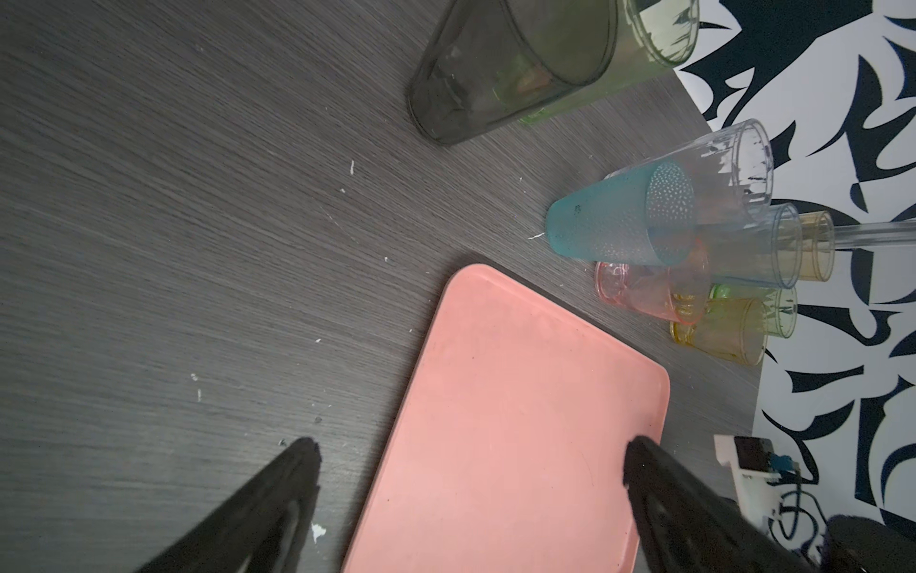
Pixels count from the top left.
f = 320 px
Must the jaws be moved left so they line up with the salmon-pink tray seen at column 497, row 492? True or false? false
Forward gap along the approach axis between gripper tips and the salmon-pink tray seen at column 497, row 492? ~125 mm
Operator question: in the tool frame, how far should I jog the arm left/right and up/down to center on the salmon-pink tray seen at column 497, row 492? 29 mm to the right / 225 mm down
